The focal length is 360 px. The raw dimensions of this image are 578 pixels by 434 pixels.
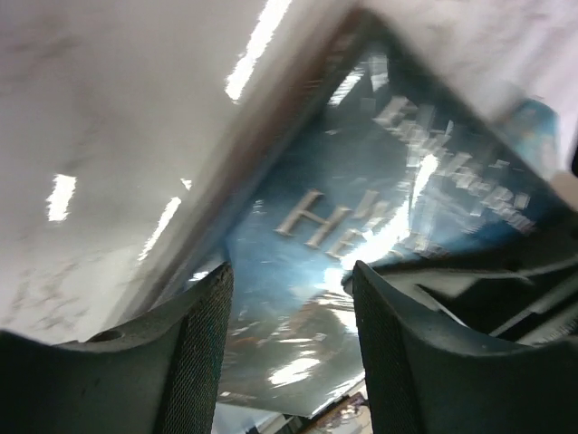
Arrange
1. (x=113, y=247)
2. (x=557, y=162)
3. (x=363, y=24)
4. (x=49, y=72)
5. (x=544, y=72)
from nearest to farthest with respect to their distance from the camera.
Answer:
(x=49, y=72), (x=363, y=24), (x=113, y=247), (x=544, y=72), (x=557, y=162)

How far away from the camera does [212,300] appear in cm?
11.0

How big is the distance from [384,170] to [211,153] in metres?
0.07

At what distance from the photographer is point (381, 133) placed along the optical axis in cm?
13.5

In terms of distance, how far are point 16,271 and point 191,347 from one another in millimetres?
78

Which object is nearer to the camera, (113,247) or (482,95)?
(113,247)

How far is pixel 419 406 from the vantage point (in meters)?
0.07

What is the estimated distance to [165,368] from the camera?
72 mm

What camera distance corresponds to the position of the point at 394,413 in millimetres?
83

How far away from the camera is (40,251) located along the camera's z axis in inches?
4.76

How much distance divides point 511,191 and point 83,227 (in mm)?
188

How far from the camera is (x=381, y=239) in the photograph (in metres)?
0.17

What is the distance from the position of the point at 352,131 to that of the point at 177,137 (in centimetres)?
6.2

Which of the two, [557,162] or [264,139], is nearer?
[264,139]

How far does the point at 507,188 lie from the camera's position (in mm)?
170

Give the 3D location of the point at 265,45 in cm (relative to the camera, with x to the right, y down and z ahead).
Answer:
(-0.7, -5.3, 10.9)

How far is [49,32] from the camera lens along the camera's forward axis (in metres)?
0.08

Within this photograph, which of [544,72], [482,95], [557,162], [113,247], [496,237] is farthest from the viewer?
[557,162]

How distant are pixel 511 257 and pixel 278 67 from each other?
15.5 cm

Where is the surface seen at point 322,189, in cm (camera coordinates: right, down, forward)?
(1.3, -1.1, 14.3)

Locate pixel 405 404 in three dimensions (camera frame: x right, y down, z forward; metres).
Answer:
(0.025, 0.040, 0.075)

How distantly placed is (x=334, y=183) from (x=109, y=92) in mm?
84

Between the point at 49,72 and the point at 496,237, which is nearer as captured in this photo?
the point at 49,72
